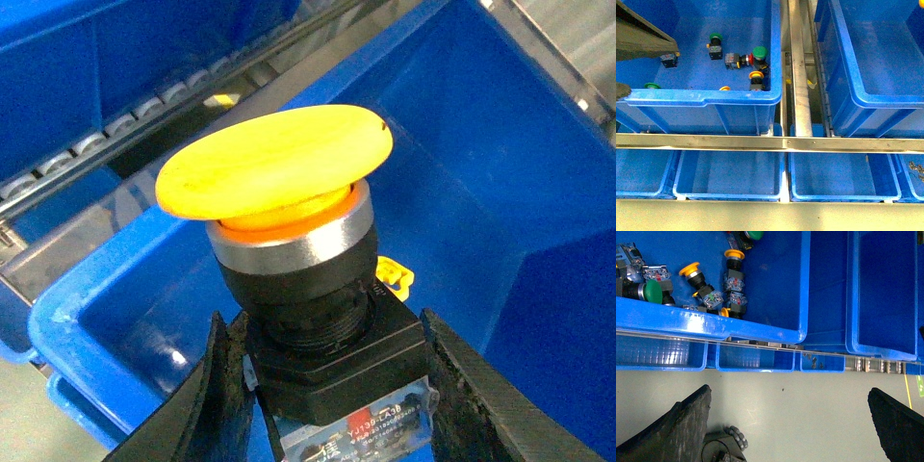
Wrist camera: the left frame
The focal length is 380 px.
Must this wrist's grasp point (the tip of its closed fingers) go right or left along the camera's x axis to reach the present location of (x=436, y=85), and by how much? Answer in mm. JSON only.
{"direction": "right", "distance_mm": 148}

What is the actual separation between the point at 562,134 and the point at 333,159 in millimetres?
466

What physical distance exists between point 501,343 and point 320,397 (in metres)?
0.444

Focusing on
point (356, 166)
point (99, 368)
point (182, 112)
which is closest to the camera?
point (356, 166)

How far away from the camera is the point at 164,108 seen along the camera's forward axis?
0.436 meters

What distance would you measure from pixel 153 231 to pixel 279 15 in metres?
0.428

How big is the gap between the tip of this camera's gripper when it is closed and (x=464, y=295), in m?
0.435

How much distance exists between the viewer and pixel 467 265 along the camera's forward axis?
51.0 centimetres

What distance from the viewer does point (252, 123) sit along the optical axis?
88 millimetres

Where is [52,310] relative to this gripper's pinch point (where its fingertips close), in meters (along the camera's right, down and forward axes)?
(-0.118, 0.010, 0.063)

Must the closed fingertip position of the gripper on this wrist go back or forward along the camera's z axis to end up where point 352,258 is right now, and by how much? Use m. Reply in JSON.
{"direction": "back", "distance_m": 0.028}

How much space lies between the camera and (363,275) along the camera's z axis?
7.7 centimetres

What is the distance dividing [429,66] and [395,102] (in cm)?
6.9

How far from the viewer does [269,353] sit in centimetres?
8.3

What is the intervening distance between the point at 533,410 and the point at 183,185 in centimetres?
7.2

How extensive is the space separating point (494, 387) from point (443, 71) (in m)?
0.455

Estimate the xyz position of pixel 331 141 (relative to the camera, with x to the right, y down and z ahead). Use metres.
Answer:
(0.004, -0.016, 0.066)

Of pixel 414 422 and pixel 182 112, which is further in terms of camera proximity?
pixel 182 112

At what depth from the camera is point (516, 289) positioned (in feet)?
1.645

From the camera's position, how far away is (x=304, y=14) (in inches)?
22.37

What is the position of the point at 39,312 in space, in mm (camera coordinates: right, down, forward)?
(-114, 33, 161)

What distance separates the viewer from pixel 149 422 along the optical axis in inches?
2.58

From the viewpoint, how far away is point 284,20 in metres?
0.535

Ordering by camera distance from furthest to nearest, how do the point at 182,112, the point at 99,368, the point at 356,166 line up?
the point at 182,112 > the point at 99,368 > the point at 356,166

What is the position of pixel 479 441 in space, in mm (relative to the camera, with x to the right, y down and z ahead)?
(31, 37, 69)

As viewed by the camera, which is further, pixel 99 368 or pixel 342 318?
pixel 99 368

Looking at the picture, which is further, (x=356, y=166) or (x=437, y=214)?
(x=437, y=214)
